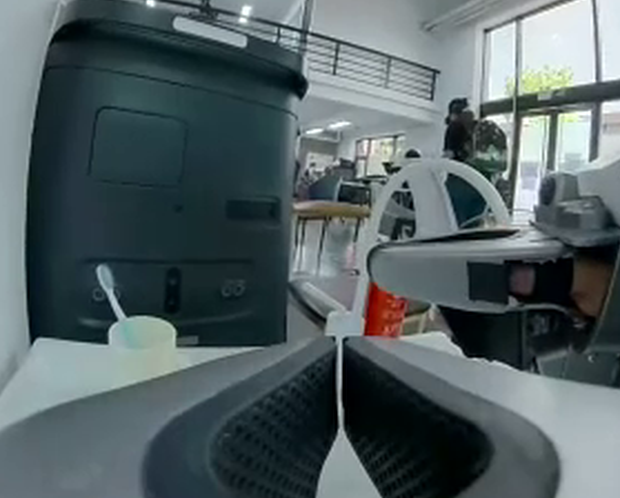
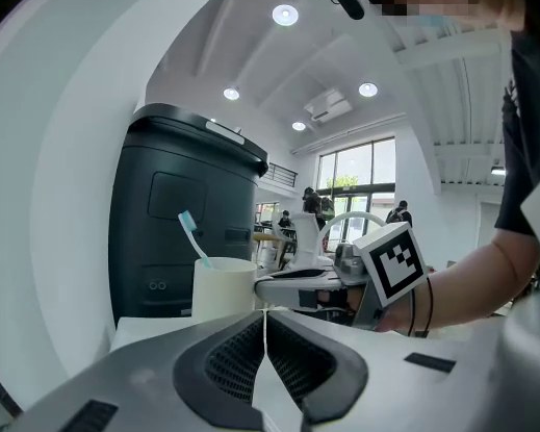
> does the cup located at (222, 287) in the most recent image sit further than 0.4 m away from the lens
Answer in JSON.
{"answer": false}
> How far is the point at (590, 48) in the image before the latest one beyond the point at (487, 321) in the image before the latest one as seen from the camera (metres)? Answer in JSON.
{"answer_m": 3.30}
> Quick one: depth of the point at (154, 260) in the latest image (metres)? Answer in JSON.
{"answer_m": 0.35}
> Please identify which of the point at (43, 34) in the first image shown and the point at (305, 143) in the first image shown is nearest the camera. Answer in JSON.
{"answer": "point at (43, 34) in the first image shown"}
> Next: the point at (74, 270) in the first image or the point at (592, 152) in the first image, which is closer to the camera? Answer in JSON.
{"answer": "point at (74, 270) in the first image"}
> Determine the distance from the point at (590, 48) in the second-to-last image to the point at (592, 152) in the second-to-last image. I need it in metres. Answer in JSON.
{"answer_m": 1.64}
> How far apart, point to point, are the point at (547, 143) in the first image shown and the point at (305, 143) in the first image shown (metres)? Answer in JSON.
{"answer_m": 4.48}
